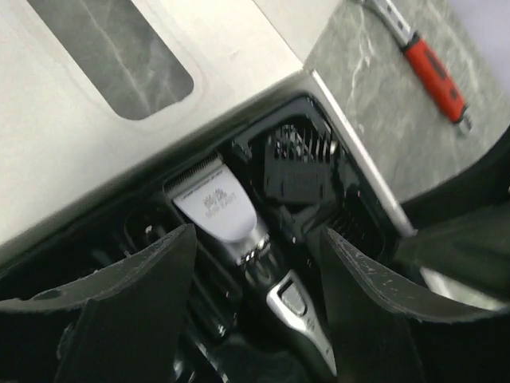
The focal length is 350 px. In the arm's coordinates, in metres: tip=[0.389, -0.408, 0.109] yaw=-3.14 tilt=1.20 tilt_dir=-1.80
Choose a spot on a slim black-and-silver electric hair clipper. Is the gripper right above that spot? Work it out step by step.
Slim black-and-silver electric hair clipper: pixel (221, 211)
Spot straight below the gripper: (218, 243)
Offset right in the picture ~ 0.002 m
Offset up in the picture ~ 0.019 m
Picture right, in the arm's axes = (cos(yaw), sin(yaw)) = (cos(-3.14), sin(-3.14)) = (-1.000, -0.002)
Picture up, in the arm's axes = (-sin(yaw), cos(yaw)) = (0.002, -1.000)
Move = offset right * picture right + offset up * picture up = 0.002 * (-1.000, -0.002) + 0.019 * (0.002, -1.000) = (-0.002, -0.019) m
New position = tip + move = (0.389, -0.408) + (-0.002, -0.019) = (0.387, -0.427) m
Length of the move = sqrt((-0.002)**2 + (-0.019)**2) = 0.019 m
Lined up (within 0.02 m)? 0.019 < 0.02, so yes
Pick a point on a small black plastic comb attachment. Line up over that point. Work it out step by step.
Small black plastic comb attachment: pixel (297, 169)
Spot straight below the gripper: (218, 243)
Offset right in the picture ~ 0.046 m
Offset up in the picture ~ 0.048 m
Picture right, in the arm's axes = (cos(yaw), sin(yaw)) = (cos(-3.14), sin(-3.14)) = (-1.000, -0.002)
Picture up, in the arm's axes = (-sin(yaw), cos(yaw)) = (0.002, -1.000)
Move = offset right * picture right + offset up * picture up = 0.046 * (-1.000, -0.002) + 0.048 * (0.002, -1.000) = (-0.046, -0.048) m
New position = tip + move = (0.389, -0.408) + (-0.046, -0.048) = (0.343, -0.456) m
Length of the move = sqrt((-0.046)**2 + (-0.048)**2) = 0.066 m
Lined up before the move (within 0.02 m)? 0.066 >= 0.02, so no
